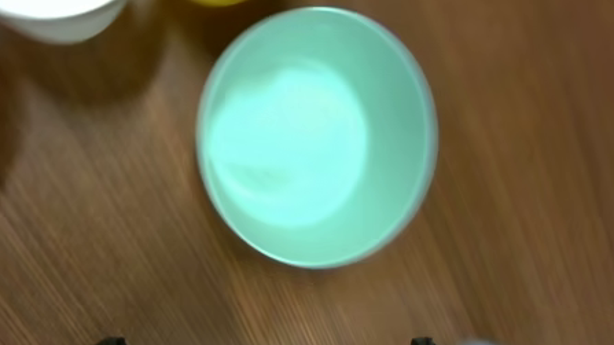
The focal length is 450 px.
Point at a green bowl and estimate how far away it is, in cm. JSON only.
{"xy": [316, 134], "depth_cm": 25.7}
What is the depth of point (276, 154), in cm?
25.1
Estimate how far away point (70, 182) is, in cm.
21.8
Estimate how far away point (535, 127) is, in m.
0.312
